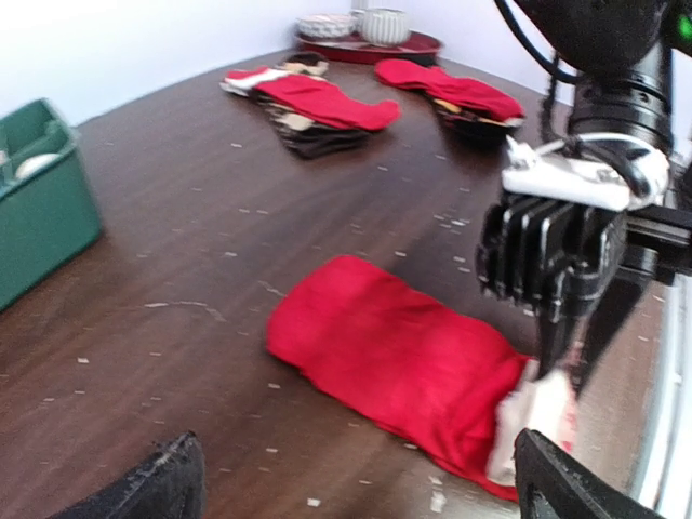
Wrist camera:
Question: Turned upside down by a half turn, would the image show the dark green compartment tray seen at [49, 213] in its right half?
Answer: Yes.

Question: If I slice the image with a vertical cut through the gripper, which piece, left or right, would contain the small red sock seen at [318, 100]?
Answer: Left.

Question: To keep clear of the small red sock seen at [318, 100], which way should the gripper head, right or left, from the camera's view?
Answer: Right.

